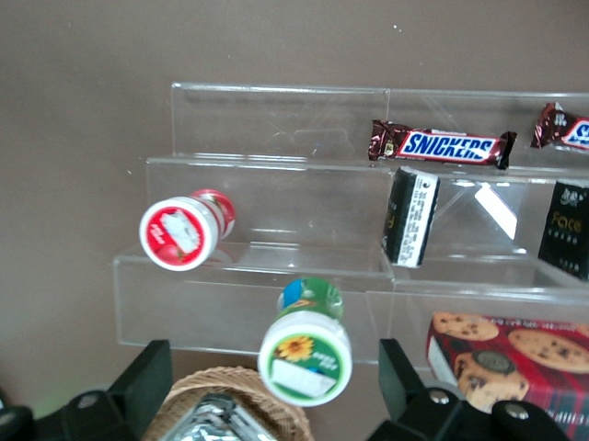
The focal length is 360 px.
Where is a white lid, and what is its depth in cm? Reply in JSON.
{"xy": [179, 230], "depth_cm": 26.0}
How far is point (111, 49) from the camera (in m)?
0.402
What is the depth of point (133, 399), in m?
0.108
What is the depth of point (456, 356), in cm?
22.7
